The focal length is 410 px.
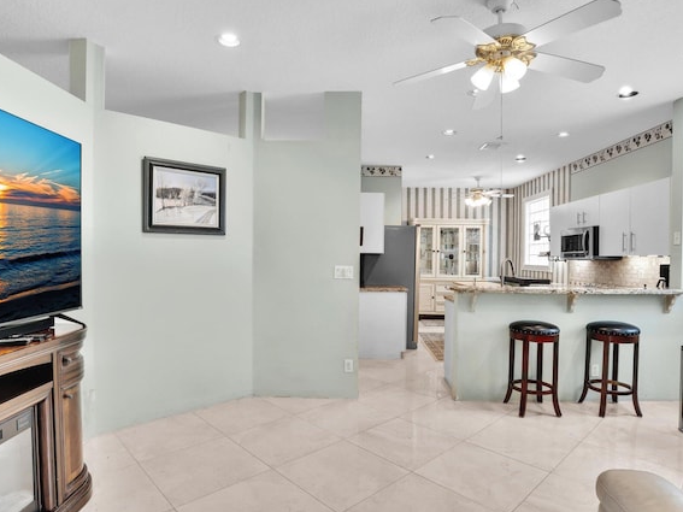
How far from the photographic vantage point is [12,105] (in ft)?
7.36

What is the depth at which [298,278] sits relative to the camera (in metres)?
3.67

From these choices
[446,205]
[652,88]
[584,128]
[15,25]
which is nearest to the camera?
[15,25]

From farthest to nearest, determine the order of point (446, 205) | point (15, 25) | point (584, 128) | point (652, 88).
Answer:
point (446, 205) > point (584, 128) > point (652, 88) > point (15, 25)

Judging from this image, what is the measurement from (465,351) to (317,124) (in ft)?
9.52

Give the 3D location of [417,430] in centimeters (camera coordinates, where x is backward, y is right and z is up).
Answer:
(-299, 57, -130)

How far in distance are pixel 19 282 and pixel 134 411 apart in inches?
60.3

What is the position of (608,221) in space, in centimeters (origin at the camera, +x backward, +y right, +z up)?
(-453, 301, 39)

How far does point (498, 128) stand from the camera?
4571mm

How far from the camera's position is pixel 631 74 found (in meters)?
3.16

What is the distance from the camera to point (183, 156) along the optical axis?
3.27 m

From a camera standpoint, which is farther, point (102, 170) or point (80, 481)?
point (102, 170)

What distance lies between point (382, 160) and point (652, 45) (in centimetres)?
376

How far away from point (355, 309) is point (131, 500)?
2126 mm

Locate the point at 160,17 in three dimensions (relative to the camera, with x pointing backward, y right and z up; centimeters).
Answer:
(-252, -110, 145)

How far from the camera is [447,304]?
412 centimetres

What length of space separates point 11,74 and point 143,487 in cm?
235

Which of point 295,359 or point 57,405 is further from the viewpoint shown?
point 295,359

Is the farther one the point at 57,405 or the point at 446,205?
the point at 446,205

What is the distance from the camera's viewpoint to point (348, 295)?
12.0 ft

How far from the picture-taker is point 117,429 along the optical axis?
2978 millimetres

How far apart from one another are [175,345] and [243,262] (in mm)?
885

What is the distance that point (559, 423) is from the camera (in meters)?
3.13
